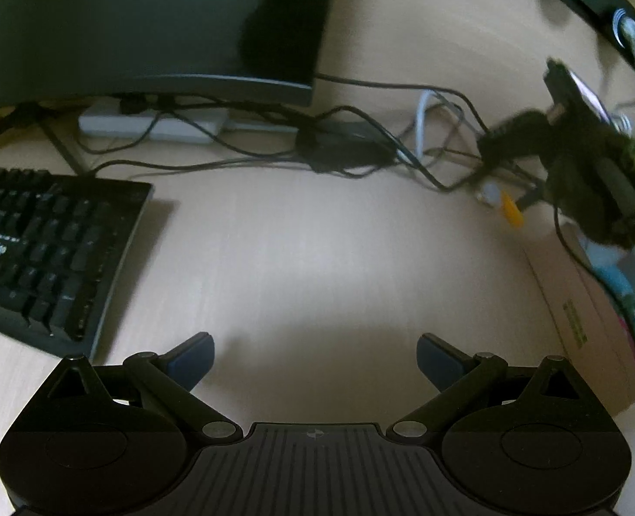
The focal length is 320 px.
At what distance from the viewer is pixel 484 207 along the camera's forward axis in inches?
13.83

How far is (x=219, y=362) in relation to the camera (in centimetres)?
17.2

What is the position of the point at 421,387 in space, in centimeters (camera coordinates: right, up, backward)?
(6.6, -8.2, -18.6)

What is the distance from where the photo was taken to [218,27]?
0.580 feet

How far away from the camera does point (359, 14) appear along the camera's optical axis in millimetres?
275

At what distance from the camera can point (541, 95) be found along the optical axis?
32.0 centimetres

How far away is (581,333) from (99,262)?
38.0 centimetres

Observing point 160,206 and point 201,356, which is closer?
point 201,356

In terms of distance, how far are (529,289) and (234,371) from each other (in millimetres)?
280

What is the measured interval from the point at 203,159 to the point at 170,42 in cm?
13.2

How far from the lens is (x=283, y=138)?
1.132 ft

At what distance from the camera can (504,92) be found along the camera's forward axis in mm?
326

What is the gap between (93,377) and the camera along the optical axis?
7.0cm

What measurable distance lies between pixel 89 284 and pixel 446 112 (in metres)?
0.411

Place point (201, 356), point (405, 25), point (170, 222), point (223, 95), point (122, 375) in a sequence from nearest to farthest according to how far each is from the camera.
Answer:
1. point (122, 375)
2. point (201, 356)
3. point (223, 95)
4. point (170, 222)
5. point (405, 25)

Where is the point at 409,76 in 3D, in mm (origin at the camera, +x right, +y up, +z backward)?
(110, 213, -327)

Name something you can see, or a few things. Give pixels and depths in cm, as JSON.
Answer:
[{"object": "dark monitor", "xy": [140, 27], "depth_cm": 16.6}, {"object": "black keyboard", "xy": [44, 253], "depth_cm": 14.5}, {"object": "power strip", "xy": [183, 129], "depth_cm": 30.0}]

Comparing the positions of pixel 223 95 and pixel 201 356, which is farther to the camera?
pixel 223 95
